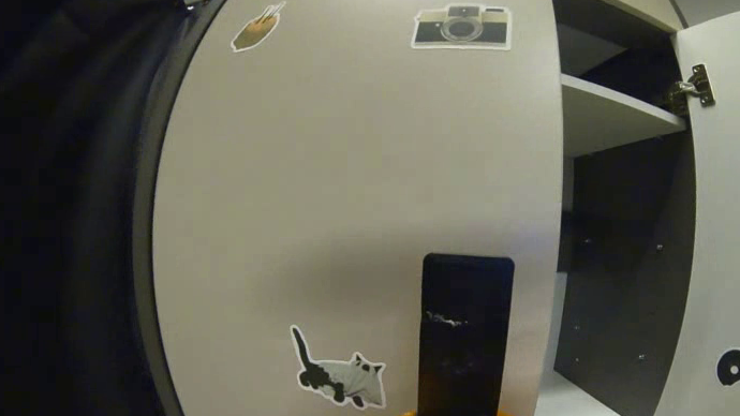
Estimate how far from the lens pixel (602, 121) is.
0.317 m
Estimate how far from the lens pixel (355, 131) is.
0.154 m
Estimate how far from the lens pixel (504, 234) is.
0.151 m
